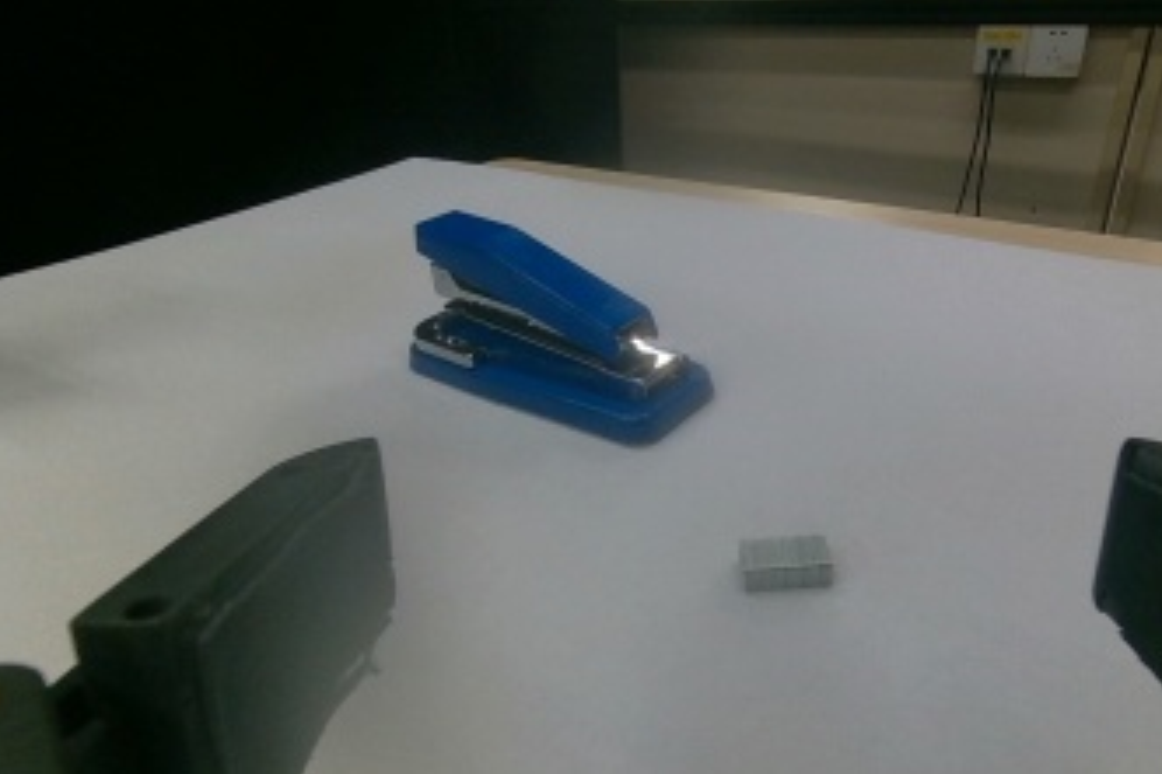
Input: Looking at the picture, what's the actual width of the blue stapler at x=533, y=341, in centimetres? No need to be exact.
Output: Approximately 6 cm.
Input: As seen in the photo, which lies farther from the camera: the blue stapler at x=533, y=341 or the small grey block at x=782, y=562?
Output: The blue stapler.
